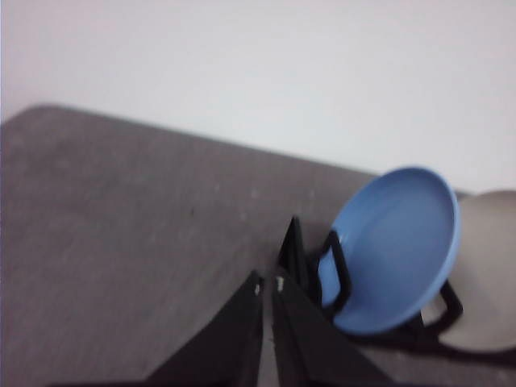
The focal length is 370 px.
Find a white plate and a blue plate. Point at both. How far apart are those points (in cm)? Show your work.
White plate: pixel (482, 277), depth ≈ 43.8 cm
Blue plate: pixel (398, 227), depth ≈ 42.5 cm
Offset across the image ≈ 12.0 cm
Depth offset = 43.8 - 42.5 = 1.3 cm
Straight-line distance = √(offset across the image² + depth offset²) = √(12.0² + 1.3²) = 12.1 cm
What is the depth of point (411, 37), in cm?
66.5
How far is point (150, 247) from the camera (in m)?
0.47
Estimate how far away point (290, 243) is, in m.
0.45
